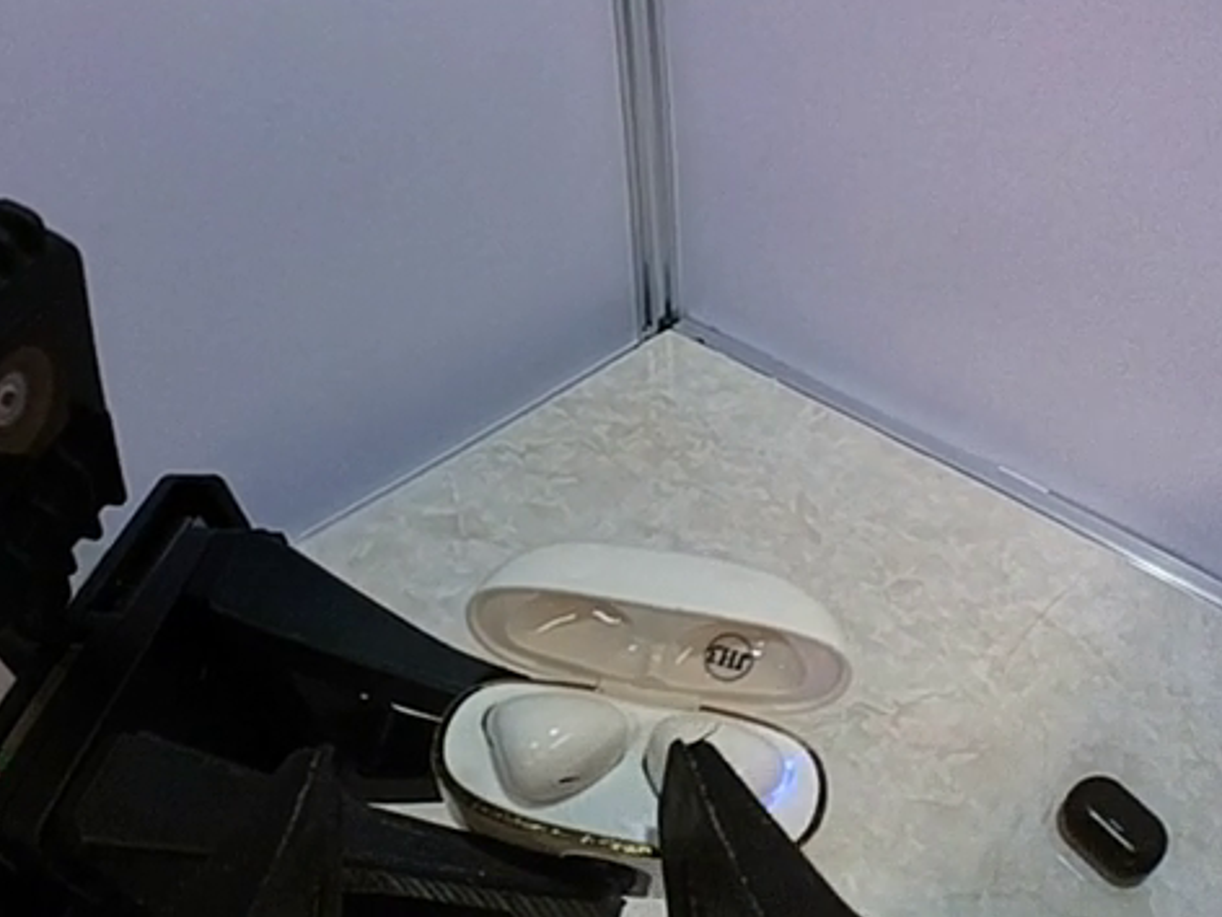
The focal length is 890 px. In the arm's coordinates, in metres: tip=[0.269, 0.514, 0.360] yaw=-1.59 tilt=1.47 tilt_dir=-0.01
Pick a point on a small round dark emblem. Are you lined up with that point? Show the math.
Small round dark emblem: at (733, 661)
Spot straight below the gripper: (523, 859)
Error right in the picture ≈ 0.031 m
Error up in the picture ≈ 0.019 m
Picture right, in the arm's axes = (cos(yaw), sin(yaw)) = (cos(-1.59), sin(-1.59)) = (-0.019, -1.000)
Picture up, in the arm's axes = (-sin(yaw), cos(yaw)) = (1.000, -0.019)
Move = error right × picture right + error up × picture up = 0.031 × (-0.019, -1.000) + 0.019 × (1.000, -0.019) = (0.018, -0.031) m
Target = tip + move = (0.269, 0.514) + (0.018, -0.031) = (0.287, 0.483) m
Length of the move = √(0.018² + (-0.031)²) = 0.036 m
Lined up (within 0.02 m)? 0.036 ≥ 0.02, so no
